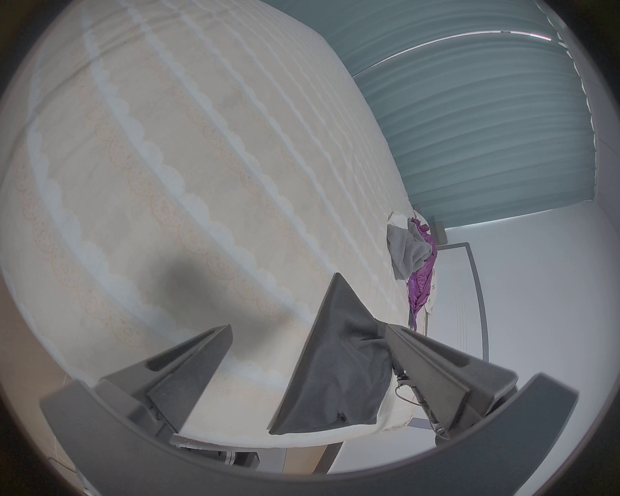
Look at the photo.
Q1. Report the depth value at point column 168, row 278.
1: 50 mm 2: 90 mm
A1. 2

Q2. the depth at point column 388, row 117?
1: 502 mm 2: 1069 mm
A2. 2

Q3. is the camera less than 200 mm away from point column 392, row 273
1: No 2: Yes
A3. 1

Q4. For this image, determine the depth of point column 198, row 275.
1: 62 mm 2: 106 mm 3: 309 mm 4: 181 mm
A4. 2

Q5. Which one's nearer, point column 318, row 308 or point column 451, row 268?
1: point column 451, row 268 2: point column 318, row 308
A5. 2

